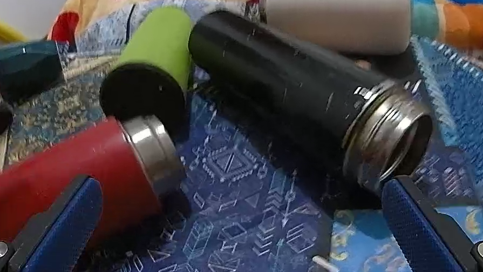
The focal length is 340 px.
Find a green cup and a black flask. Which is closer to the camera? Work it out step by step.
Green cup: pixel (152, 67), depth ~ 22.1 cm
Black flask: pixel (305, 96), depth ~ 17.5 cm
Depths: 17.5 < 22.1
Answer: black flask
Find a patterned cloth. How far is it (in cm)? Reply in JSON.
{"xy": [251, 247], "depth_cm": 15.7}
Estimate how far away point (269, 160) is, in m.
0.211
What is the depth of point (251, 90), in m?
0.216
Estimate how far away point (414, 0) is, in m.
0.554
